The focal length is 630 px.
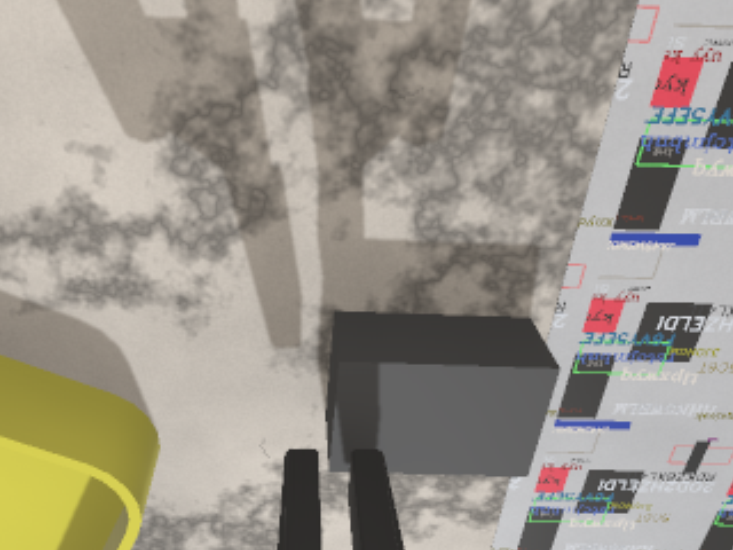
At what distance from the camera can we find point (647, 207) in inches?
5.67

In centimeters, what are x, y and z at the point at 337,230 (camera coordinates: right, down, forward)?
(-0.7, -1.0, 13.9)

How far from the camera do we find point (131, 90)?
0.389 ft

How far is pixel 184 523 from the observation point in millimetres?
182

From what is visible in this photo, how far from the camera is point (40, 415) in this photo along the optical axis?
139mm

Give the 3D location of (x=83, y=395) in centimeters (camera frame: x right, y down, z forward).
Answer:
(-7.1, 3.0, 15.0)

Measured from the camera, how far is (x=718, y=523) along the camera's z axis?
0.200m

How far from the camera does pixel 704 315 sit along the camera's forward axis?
0.527 ft

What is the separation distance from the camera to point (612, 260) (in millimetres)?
150

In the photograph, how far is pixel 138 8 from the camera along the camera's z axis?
0.365 feet
